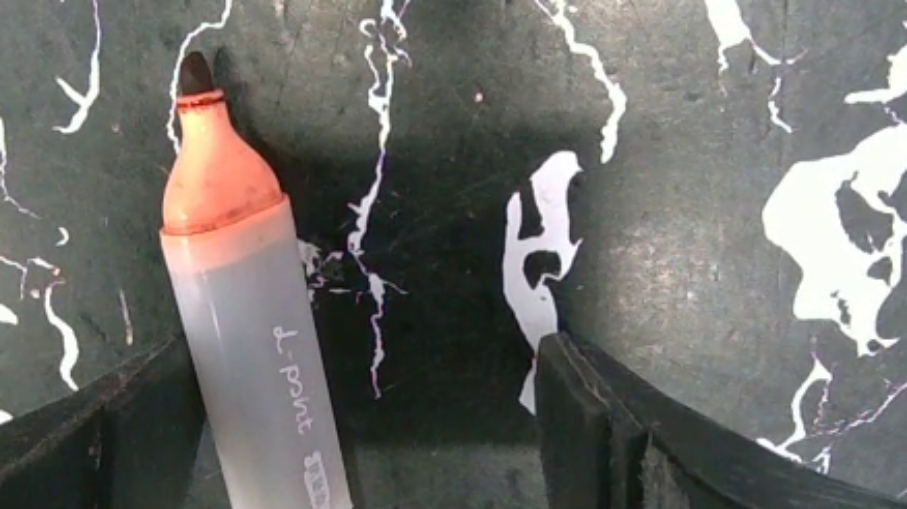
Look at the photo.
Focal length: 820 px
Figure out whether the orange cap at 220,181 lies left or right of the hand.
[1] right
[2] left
[2] left
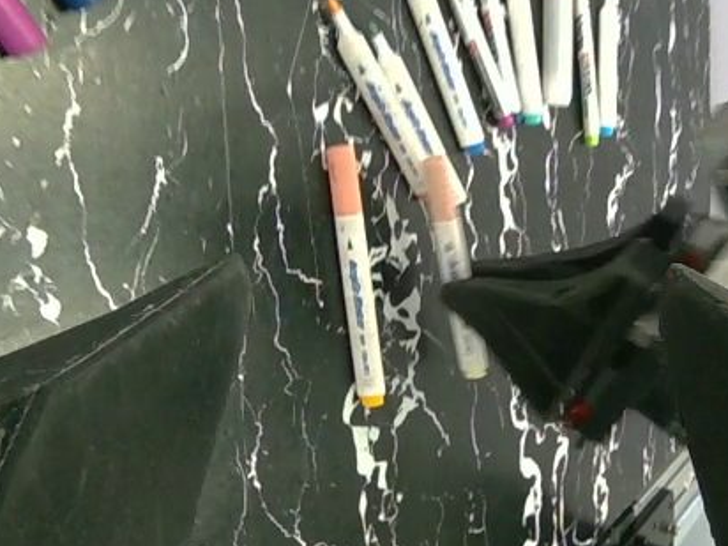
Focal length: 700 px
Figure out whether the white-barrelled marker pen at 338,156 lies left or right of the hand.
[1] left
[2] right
[1] left
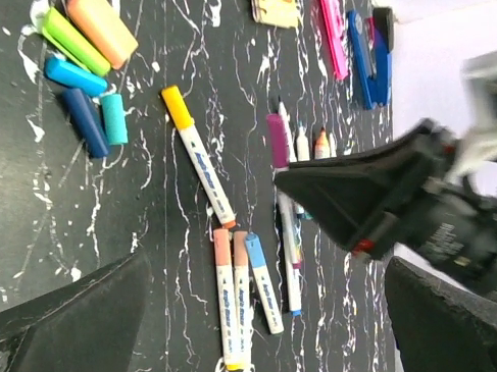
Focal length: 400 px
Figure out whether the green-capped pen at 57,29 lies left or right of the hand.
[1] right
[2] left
[2] left
